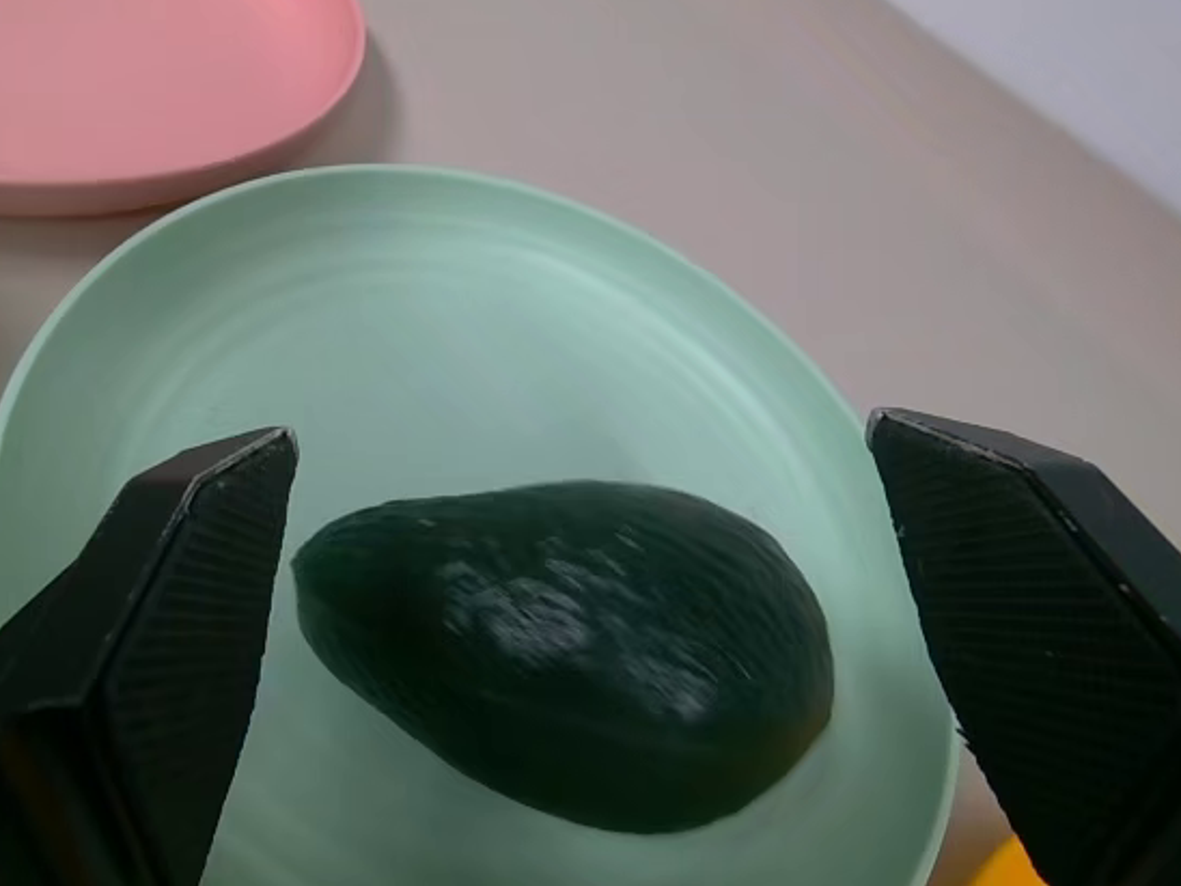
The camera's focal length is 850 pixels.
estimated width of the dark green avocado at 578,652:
2.0 inches
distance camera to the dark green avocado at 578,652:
4.6 inches
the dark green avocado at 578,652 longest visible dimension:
3.2 inches
